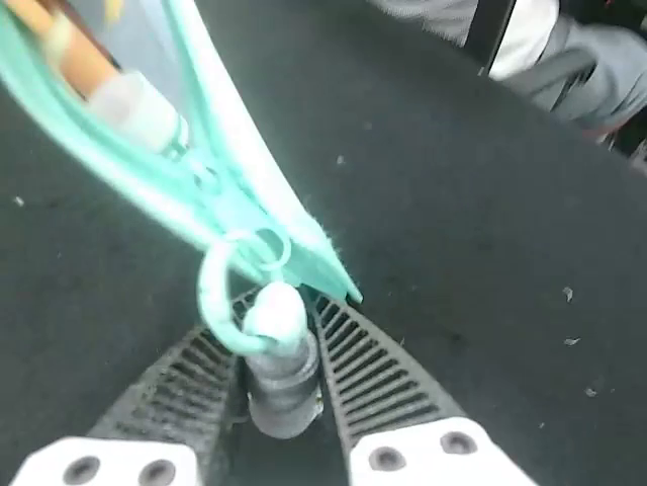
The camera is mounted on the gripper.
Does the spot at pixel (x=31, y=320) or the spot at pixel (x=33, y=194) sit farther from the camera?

The spot at pixel (x=33, y=194).

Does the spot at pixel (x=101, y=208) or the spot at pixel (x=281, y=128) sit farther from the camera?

The spot at pixel (x=281, y=128).

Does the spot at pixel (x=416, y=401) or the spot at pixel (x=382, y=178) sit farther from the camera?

The spot at pixel (x=382, y=178).

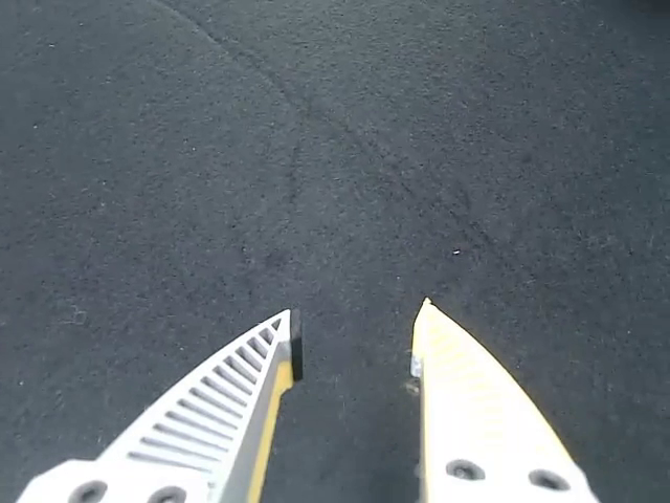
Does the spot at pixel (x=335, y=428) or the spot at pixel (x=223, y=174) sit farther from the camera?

The spot at pixel (x=223, y=174).

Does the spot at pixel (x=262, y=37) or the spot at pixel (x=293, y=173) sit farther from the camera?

The spot at pixel (x=262, y=37).

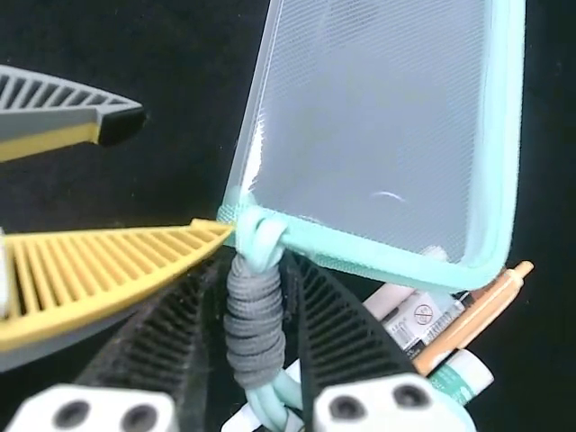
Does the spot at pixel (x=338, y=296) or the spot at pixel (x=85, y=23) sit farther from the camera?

The spot at pixel (x=85, y=23).

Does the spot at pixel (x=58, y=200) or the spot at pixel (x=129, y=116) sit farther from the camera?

The spot at pixel (x=58, y=200).

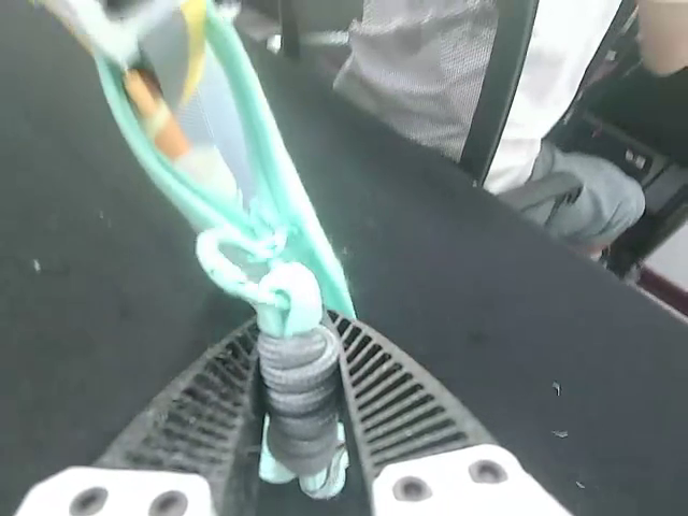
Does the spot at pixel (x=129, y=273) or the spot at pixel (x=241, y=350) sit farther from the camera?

The spot at pixel (x=129, y=273).

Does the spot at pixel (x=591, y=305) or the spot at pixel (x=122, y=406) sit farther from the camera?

The spot at pixel (x=591, y=305).

